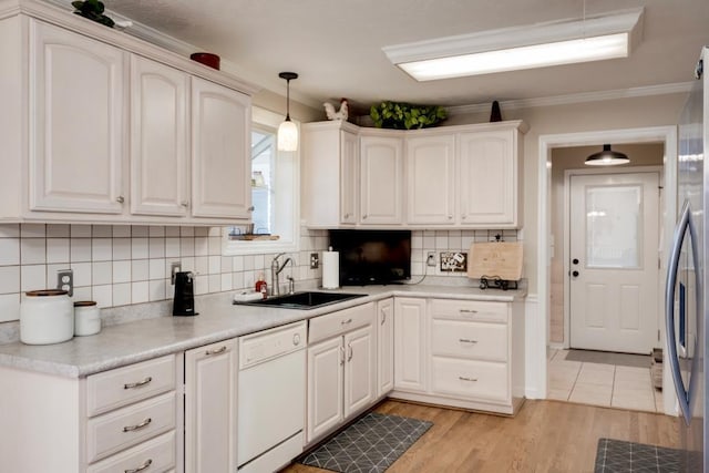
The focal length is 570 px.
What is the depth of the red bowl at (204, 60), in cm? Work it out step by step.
Edges: (190, 54), (220, 66)
Real span: about 16.7 cm
Span in pixels = sqrt((220 - 190)^2 + (66 - 54)^2) = 32 px
Distance from the camera = focal length * real span / span in pixels = 570 * 16.7 / 32 = 297.5 cm
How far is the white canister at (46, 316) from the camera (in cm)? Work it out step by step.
Edges: (45, 289), (45, 345)
Real span: about 22.1 cm
Span in pixels = 345 - 289 = 56 px
Distance from the camera = focal length * real span / span in pixels = 570 * 22.1 / 56 = 224.9 cm
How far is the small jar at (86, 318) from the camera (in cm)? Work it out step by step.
Edges: (87, 300), (87, 336)
Real span: about 15.2 cm
Span in pixels = 336 - 300 = 36 px
Distance from the camera = focal length * real span / span in pixels = 570 * 15.2 / 36 = 240.7 cm
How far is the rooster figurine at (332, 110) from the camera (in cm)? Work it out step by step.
Edges: (324, 109), (348, 109)
Real span: about 18.2 cm
Span in pixels = 348 - 324 = 24 px
Distance from the camera = focal length * real span / span in pixels = 570 * 18.2 / 24 = 432.2 cm
